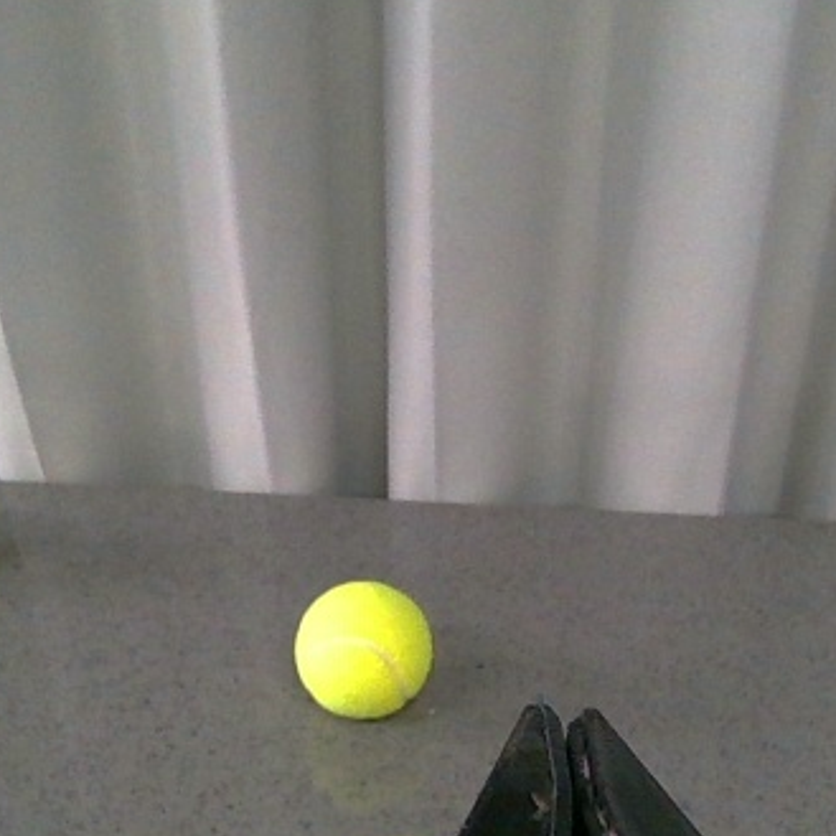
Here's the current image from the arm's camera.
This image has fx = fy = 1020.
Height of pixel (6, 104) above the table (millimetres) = 263
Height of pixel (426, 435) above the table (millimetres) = 56
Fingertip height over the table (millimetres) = 282
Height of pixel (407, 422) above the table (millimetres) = 62
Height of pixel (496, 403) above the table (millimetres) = 78
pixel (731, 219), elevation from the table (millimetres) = 212
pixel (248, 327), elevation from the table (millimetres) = 134
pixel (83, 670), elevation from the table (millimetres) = 0
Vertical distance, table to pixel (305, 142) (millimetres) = 245
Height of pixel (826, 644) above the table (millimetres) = 0
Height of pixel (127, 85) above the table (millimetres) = 272
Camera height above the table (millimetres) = 351
